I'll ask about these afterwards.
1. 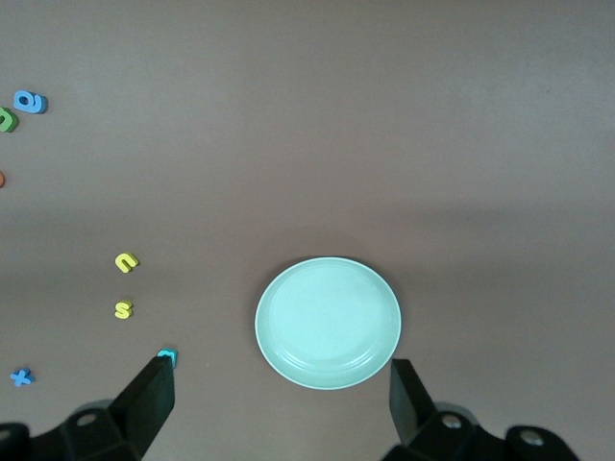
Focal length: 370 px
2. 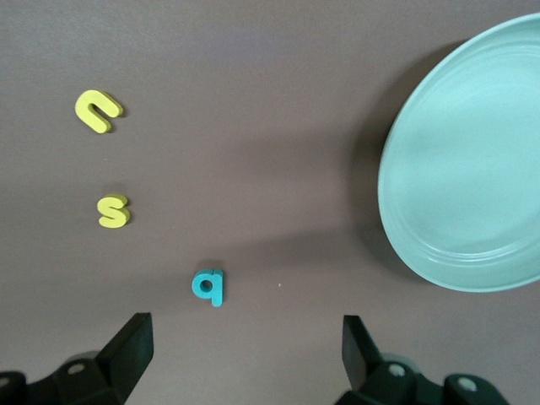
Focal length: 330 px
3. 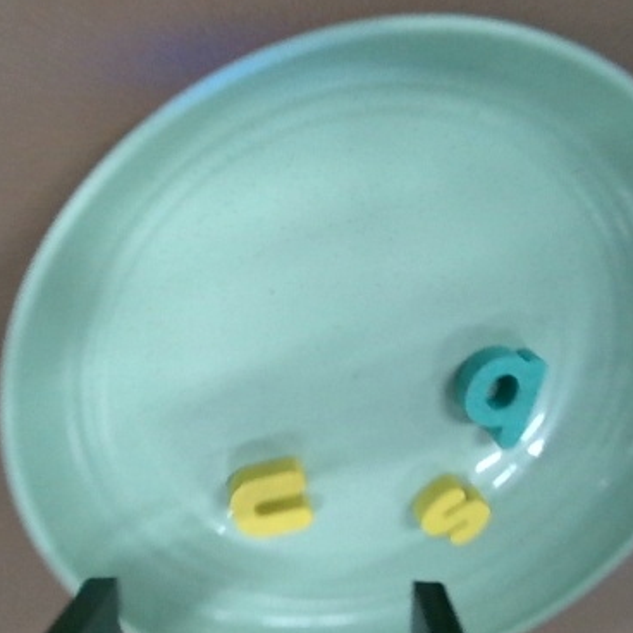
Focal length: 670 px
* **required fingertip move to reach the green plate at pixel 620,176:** right 9 centimetres, then up 11 centimetres, then forward 2 centimetres
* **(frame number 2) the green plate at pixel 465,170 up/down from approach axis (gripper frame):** up 8 centimetres
